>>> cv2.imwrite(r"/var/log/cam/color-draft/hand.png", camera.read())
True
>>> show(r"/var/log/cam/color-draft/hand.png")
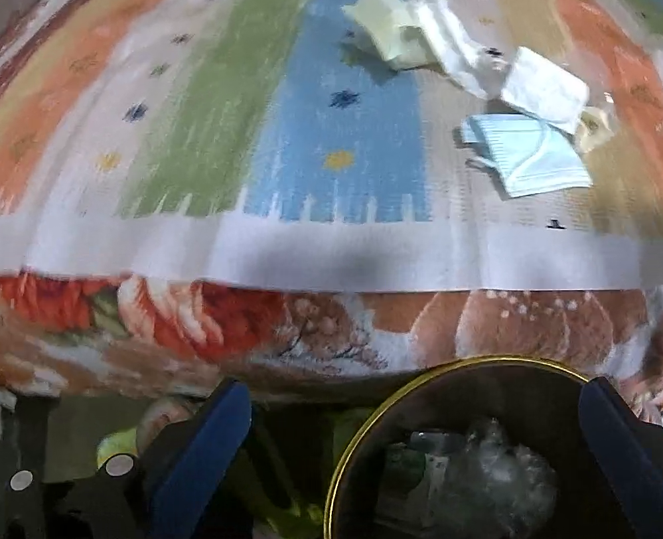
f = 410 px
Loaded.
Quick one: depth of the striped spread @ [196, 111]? The image puts the striped spread @ [196, 111] at a depth of 30.8 centimeters.
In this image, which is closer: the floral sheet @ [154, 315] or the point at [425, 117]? Between the floral sheet @ [154, 315] and the point at [425, 117], the one more in the foreground is the floral sheet @ [154, 315].
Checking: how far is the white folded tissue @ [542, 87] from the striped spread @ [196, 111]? In the real scene, the white folded tissue @ [542, 87] and the striped spread @ [196, 111] are separated by 27.2 centimeters, point to point.
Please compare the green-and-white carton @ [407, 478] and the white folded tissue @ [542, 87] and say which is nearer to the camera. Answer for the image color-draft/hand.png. Of the two, the green-and-white carton @ [407, 478] and the white folded tissue @ [542, 87], the one nearest the camera is the white folded tissue.
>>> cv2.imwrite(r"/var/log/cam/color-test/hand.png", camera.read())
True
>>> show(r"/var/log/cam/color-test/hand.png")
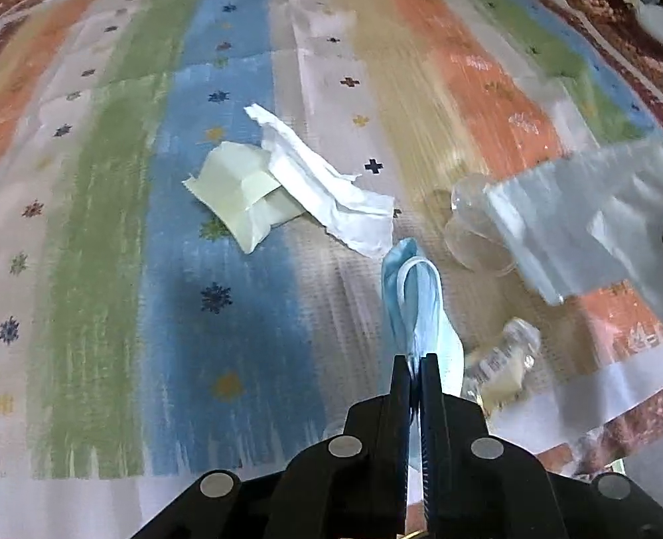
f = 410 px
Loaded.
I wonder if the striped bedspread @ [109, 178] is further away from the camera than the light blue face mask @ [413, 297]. Yep
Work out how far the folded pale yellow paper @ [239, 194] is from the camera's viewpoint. The folded pale yellow paper @ [239, 194] lies at roughly 24.6 centimeters from the camera.
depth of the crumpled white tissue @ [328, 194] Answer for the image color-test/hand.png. From the lens, the crumpled white tissue @ [328, 194] is about 29.4 centimeters away.
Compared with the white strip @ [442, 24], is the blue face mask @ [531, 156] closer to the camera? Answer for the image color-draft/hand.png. Yep
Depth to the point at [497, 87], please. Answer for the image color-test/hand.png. The camera sees the point at [497, 87] at a depth of 44.7 centimeters.
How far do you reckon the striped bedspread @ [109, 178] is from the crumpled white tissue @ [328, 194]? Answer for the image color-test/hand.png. Measured point to point, the striped bedspread @ [109, 178] and the crumpled white tissue @ [328, 194] are 21.0 centimeters apart.
